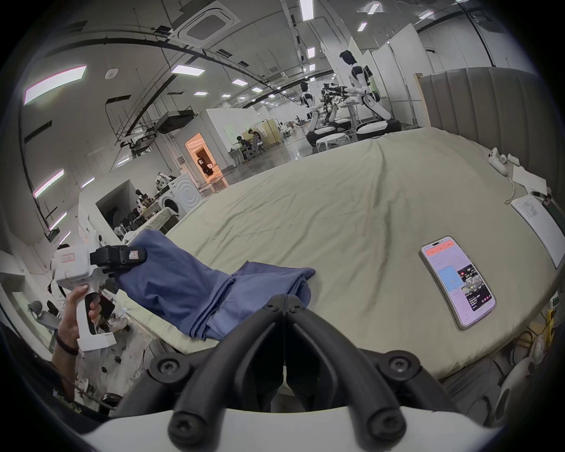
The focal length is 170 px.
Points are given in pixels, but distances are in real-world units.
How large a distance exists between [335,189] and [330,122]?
15.384ft

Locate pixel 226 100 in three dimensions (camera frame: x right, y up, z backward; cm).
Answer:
(-288.7, 642.7, -671.4)

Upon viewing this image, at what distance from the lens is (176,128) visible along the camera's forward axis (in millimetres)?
5699

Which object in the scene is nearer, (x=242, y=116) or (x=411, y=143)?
(x=411, y=143)

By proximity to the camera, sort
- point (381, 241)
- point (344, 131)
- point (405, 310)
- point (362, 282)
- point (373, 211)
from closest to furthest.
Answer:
1. point (405, 310)
2. point (362, 282)
3. point (381, 241)
4. point (373, 211)
5. point (344, 131)

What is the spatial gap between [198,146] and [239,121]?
2.478 m

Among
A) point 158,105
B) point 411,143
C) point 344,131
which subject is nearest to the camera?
point 411,143

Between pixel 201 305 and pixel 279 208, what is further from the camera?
pixel 279 208

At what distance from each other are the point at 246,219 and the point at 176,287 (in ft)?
1.191

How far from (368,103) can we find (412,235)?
2.587 meters

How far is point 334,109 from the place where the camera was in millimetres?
3916

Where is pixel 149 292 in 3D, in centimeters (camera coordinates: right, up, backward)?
(-25.0, -12.4, -23.5)

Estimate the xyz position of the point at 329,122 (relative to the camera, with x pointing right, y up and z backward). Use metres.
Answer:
(1.350, 2.979, -4.112)

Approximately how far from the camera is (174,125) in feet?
17.470

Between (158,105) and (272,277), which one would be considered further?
(158,105)

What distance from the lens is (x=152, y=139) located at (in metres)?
5.540

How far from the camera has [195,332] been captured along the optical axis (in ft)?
0.803

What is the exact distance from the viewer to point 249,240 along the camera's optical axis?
1.517 ft

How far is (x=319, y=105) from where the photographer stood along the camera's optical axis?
9.858 feet

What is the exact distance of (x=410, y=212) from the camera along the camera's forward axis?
0.283 meters

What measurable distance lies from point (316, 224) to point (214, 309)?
29.0cm

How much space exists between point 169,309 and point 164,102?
30.504ft

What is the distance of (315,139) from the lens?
11.458ft
